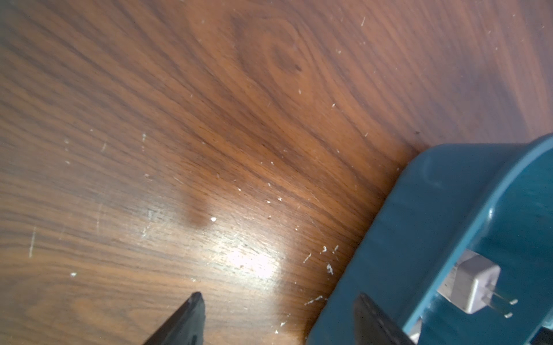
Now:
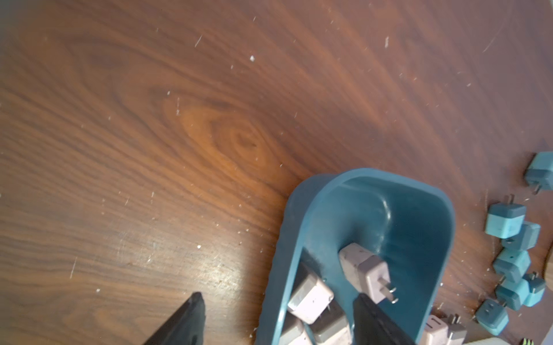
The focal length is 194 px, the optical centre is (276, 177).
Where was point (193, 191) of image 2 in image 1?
[205, 136]
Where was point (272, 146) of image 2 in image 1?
[324, 73]
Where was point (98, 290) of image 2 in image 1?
[73, 274]
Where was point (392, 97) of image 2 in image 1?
[501, 9]
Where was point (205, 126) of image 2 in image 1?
[223, 27]
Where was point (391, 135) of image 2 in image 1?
[488, 73]
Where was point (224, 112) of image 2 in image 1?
[254, 4]
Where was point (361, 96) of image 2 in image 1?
[459, 1]
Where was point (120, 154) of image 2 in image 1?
[86, 65]
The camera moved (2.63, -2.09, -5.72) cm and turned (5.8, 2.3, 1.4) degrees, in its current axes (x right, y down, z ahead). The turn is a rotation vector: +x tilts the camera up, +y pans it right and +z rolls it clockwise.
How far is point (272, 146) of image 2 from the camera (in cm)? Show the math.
In image 1: (324, 73)
Lens distortion: small, but non-square pixels can throw off triangulation
Depth ≈ 18.1 cm
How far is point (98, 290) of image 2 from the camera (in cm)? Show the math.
In image 1: (73, 274)
Lens distortion: small, but non-square pixels can throw off triangulation
Depth ≈ 15.6 cm
